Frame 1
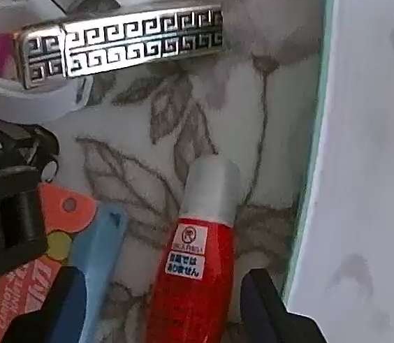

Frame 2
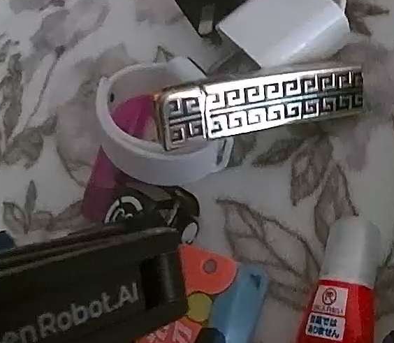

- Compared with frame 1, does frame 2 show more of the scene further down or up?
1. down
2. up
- 2
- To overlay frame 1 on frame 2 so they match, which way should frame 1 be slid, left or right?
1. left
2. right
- 2
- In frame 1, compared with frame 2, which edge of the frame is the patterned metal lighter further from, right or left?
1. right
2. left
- 1
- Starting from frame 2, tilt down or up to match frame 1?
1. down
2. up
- 1
